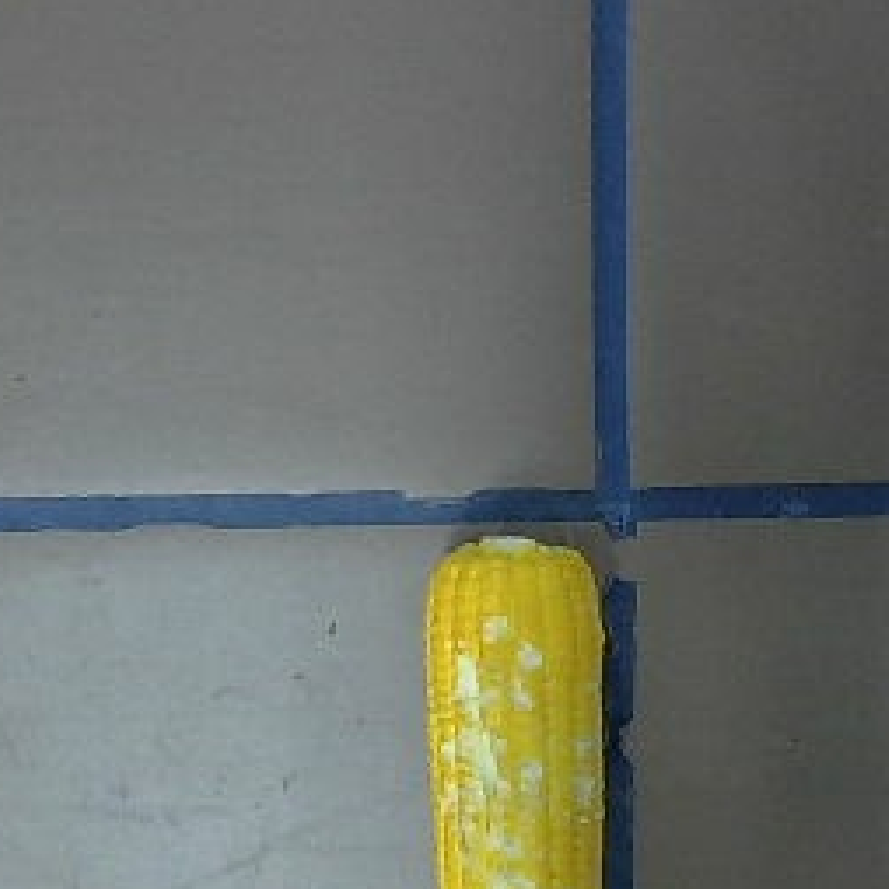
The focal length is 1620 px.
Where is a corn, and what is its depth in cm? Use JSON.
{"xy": [516, 638], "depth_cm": 43.3}
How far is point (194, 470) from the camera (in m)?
0.475
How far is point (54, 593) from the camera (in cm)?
48.2
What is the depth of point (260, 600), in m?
0.482
